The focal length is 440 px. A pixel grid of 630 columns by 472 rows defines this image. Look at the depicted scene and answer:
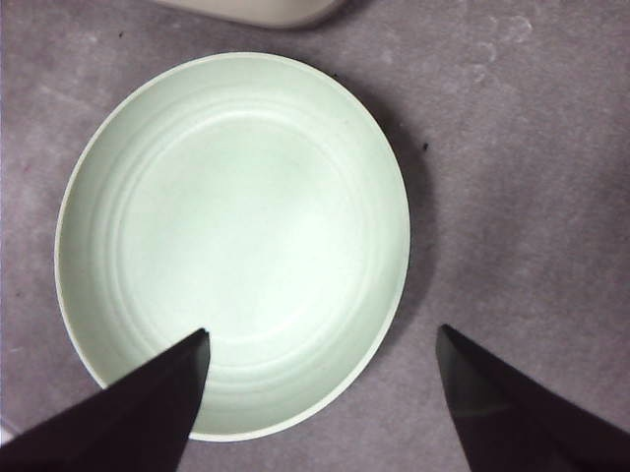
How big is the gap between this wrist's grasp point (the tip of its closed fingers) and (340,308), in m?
0.107

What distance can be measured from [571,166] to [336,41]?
143mm

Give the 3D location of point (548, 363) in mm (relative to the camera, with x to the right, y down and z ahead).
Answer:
(104, 59, 206)

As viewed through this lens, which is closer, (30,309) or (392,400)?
(392,400)

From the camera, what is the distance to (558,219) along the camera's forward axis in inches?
8.41

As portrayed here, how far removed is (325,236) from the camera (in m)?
0.240

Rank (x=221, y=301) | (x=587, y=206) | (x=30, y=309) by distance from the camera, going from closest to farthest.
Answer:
1. (x=587, y=206)
2. (x=221, y=301)
3. (x=30, y=309)

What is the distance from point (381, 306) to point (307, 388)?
5.4 centimetres

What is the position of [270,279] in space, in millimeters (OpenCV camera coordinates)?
(-29, 25, 244)

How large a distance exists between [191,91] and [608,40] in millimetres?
220

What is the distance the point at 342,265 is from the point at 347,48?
0.124 meters

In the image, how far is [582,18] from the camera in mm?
224

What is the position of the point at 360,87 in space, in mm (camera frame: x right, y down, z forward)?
(21, -83, 249)

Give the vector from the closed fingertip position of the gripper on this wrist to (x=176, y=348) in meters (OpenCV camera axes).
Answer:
(-0.036, -0.002, -0.016)

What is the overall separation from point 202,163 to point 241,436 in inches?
5.97

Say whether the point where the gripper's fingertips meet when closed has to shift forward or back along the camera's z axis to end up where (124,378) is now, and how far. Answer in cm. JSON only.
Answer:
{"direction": "back", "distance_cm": 2.9}

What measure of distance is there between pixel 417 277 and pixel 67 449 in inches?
7.12

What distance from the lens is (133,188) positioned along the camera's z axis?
267 millimetres

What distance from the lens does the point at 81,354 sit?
0.238 metres

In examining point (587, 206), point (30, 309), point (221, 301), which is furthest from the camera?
point (30, 309)

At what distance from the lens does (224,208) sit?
257 mm

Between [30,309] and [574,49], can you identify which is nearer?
[574,49]

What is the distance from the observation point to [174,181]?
0.266m

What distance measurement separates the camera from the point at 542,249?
21.3 centimetres

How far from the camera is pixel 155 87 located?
25.1 centimetres

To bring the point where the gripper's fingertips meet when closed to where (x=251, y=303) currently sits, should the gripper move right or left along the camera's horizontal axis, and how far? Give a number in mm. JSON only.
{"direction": "left", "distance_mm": 40}

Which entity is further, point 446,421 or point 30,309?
point 30,309
